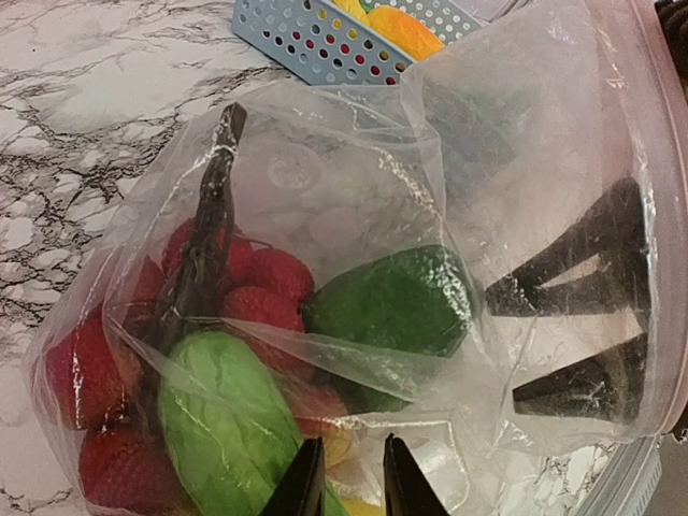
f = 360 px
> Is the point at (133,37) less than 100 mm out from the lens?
No
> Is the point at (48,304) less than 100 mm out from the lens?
No
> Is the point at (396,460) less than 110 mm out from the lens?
Yes
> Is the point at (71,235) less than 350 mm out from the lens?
Yes
